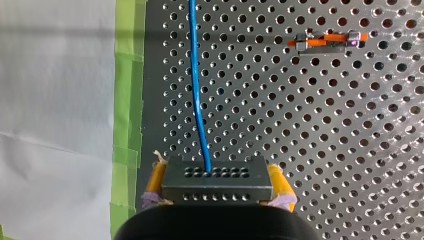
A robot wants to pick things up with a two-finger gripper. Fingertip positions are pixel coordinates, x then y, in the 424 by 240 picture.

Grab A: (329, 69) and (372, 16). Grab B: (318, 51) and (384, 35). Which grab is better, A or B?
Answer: A

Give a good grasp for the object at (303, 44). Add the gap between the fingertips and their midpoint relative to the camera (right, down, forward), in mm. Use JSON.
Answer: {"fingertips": [[325, 67], [330, 13]], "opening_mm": 31, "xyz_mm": [68, -52, 178]}

